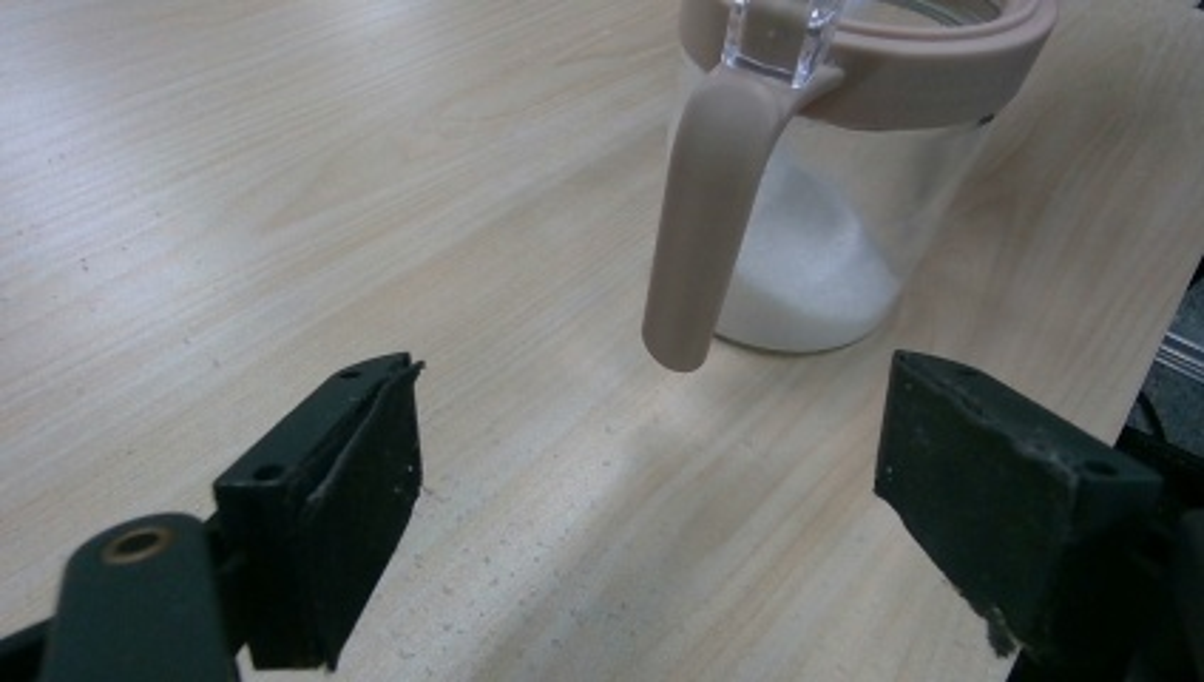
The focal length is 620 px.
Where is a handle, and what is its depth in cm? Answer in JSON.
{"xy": [742, 106], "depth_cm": 10.8}
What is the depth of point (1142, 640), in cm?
6.2
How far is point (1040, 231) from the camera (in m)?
0.226
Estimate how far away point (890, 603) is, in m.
0.139
